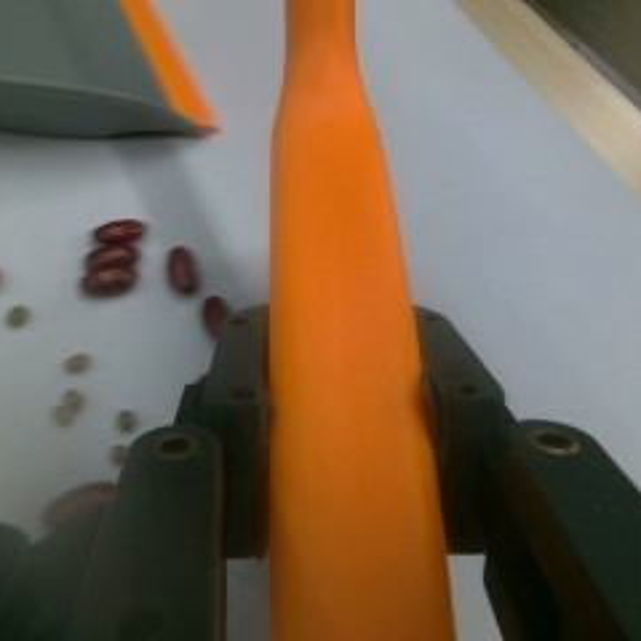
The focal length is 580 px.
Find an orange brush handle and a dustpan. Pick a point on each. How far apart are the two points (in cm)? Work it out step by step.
Orange brush handle: at (356, 540), depth ≈ 6.9 cm
Dustpan: at (49, 68), depth ≈ 20.1 cm
Difference in the image plane ≈ 14.5 cm
Depth difference = 20.1 - 6.9 = 13.2 cm
Distance = sqrt(difference in the image plane^2 + depth difference^2) = sqrt(14.5^2 + 13.2^2) = 19.6 cm
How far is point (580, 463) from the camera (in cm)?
6.5
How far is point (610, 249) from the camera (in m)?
0.220
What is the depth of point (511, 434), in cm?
7.1
